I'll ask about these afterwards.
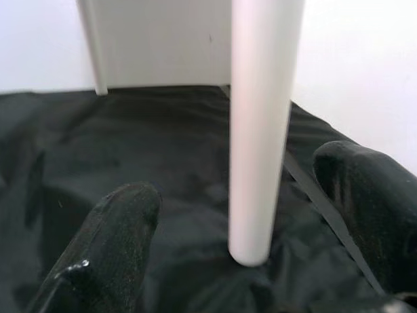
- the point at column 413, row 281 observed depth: 6.0 cm.
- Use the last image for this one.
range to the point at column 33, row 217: 19.0 cm.
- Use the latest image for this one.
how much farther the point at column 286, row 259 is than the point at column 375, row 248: 11.0 cm.
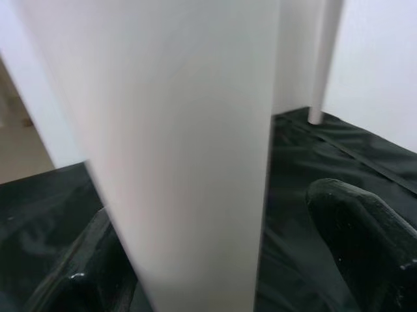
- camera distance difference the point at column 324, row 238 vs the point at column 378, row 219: 2.2 cm.
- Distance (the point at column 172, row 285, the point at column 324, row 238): 5.2 cm.
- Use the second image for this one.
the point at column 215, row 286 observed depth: 7.2 cm.
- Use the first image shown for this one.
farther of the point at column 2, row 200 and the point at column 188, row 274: The point at column 2, row 200.
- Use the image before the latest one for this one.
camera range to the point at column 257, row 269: 17.1 cm.
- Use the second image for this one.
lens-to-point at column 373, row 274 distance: 6.5 cm.
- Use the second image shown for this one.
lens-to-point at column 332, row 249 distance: 8.3 cm.
